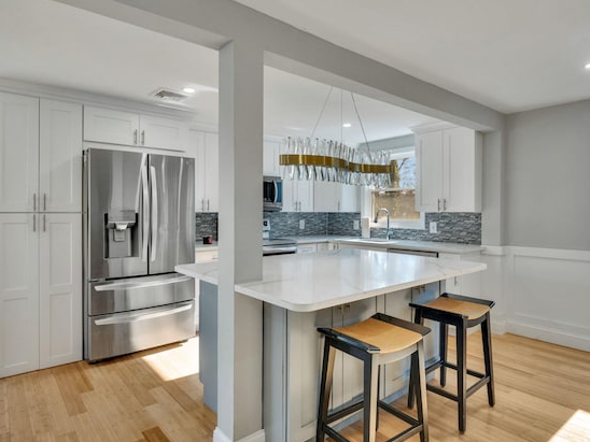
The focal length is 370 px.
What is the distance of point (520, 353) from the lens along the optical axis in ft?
11.3

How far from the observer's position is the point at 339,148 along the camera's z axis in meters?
2.74

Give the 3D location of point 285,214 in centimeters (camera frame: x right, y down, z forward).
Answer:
(-14, -10, 553)

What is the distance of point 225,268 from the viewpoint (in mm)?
1916

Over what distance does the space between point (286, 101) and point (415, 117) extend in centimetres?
148

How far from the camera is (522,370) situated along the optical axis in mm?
3063

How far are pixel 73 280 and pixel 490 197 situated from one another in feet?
13.8

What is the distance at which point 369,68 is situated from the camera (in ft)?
8.10

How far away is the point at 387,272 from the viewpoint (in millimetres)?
2311

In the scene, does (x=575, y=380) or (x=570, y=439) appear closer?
(x=570, y=439)

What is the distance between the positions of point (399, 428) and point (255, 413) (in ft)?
2.99

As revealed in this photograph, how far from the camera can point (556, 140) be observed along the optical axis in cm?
367

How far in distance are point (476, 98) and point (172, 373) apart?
3569 mm

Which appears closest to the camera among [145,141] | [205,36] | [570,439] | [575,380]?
[205,36]

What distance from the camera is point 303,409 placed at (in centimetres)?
196

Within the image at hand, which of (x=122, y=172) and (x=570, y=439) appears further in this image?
(x=122, y=172)

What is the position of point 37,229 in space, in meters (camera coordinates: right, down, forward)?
(-2.13, 0.07, 3.05)

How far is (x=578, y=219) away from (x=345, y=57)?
2.84 metres

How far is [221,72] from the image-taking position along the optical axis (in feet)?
6.23

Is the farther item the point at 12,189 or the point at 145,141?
the point at 145,141

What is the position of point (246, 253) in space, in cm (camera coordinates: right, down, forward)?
(-25, 16, 190)

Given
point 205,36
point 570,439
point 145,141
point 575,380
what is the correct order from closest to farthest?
point 205,36 < point 570,439 < point 575,380 < point 145,141

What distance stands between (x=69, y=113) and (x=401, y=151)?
3.89 m
